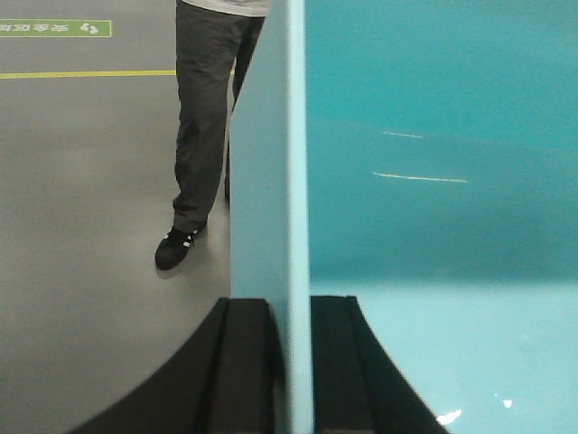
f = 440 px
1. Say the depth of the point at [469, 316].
approx. 235 mm
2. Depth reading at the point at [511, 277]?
approx. 242 mm
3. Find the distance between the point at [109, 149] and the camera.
approx. 1927 mm
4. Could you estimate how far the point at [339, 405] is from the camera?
approx. 73 mm
